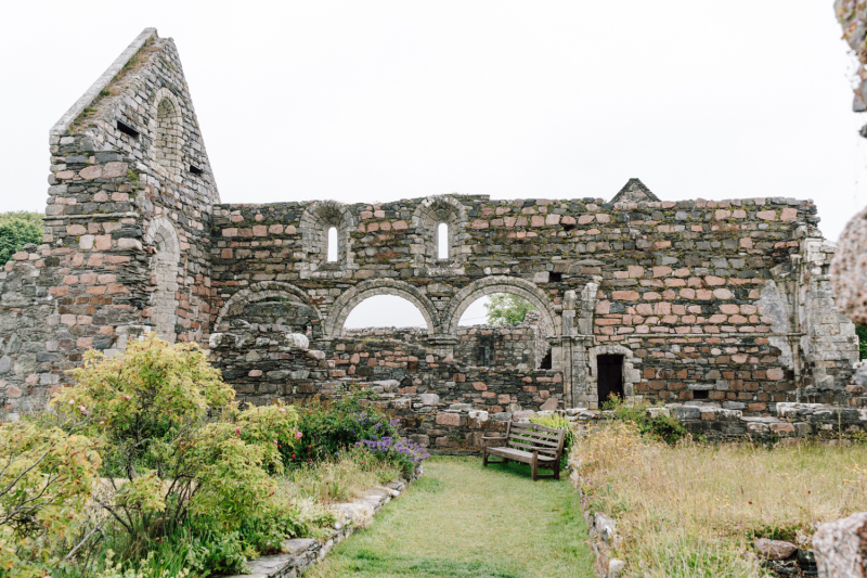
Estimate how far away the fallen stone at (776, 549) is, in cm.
415.2
